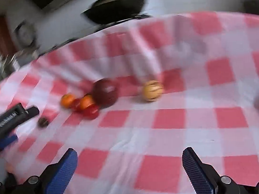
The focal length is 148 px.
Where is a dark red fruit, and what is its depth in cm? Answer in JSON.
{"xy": [105, 93], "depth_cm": 31.9}
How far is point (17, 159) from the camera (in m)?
0.273
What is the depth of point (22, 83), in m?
0.379
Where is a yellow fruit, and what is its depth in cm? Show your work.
Location: (152, 91)
Edges: (142, 98), (161, 83)
Size in pixels = √((161 - 142)² + (98 - 83)²) = 24 px
Physical size ≈ 5.2 cm
Depth = focal length · physical size / size in pixels = 148 · 5.2 / 24 = 32.1 cm
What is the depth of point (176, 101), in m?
0.295
